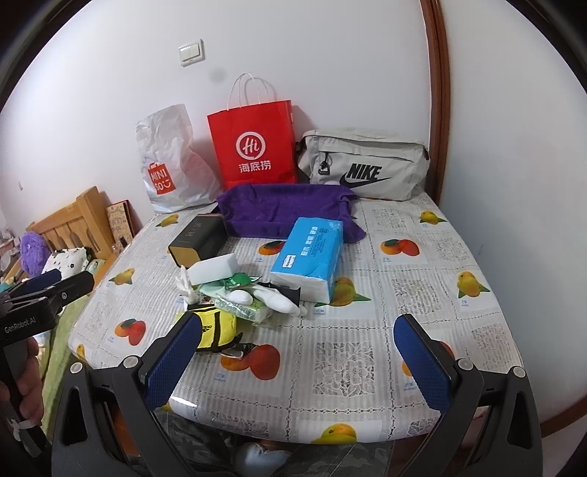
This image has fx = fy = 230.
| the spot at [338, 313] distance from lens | 32.4 cm |
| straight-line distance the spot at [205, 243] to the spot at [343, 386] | 34.9 cm |
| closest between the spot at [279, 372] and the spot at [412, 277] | The spot at [279, 372] |
